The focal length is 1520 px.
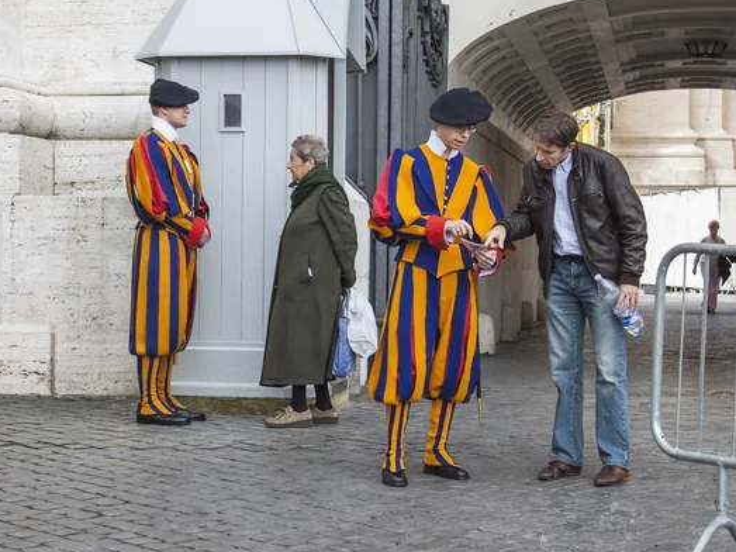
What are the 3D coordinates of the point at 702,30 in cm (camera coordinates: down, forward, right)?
(-276, 1704, 376)

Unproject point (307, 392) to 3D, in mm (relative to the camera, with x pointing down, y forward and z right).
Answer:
(685, 8967, -357)

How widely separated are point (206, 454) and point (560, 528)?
2.16 meters

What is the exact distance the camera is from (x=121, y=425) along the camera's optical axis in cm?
818

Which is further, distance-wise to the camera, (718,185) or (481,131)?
(718,185)

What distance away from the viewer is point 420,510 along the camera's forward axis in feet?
20.0

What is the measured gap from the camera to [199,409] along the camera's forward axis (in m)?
8.78

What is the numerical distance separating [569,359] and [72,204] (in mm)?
3827

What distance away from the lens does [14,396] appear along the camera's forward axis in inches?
366

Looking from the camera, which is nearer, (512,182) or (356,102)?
(356,102)

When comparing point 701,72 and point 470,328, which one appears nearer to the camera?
point 470,328

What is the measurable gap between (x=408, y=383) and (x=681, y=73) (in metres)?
15.7

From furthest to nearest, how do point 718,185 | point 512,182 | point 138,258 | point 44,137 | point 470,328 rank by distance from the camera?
point 718,185 → point 512,182 → point 44,137 → point 138,258 → point 470,328

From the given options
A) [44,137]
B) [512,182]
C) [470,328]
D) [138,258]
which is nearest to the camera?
[470,328]

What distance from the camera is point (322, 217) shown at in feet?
26.8

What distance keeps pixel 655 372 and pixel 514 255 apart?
13.8 metres

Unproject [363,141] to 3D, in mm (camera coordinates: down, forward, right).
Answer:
(-944, 10657, -30)

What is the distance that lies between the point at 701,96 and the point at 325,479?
35798 millimetres

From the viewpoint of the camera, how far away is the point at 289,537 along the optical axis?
5.57 meters

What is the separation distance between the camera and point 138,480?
6.58m

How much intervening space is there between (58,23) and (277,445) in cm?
404

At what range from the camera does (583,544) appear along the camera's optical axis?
18.1 feet

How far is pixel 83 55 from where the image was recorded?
33.8 feet
